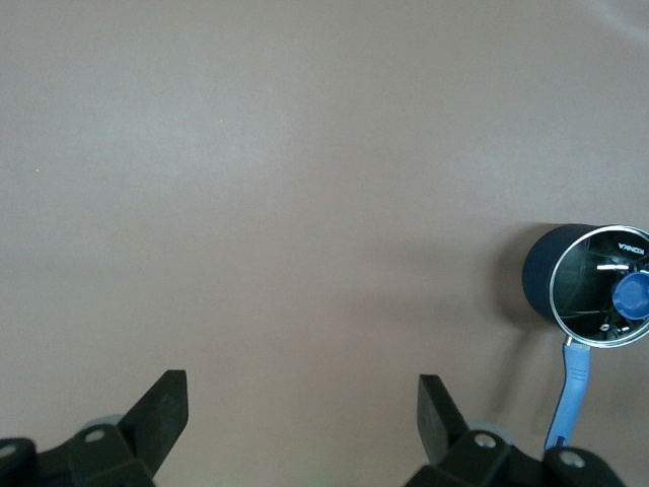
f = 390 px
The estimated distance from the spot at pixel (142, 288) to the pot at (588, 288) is 69.5 cm.
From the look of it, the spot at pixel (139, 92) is 57.1 cm from the camera.
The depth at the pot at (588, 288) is 60.3 cm.
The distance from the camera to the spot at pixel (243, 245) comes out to 60.7 cm.
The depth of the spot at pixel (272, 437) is 65.5 cm.
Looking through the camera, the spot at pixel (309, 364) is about 63.7 cm away.
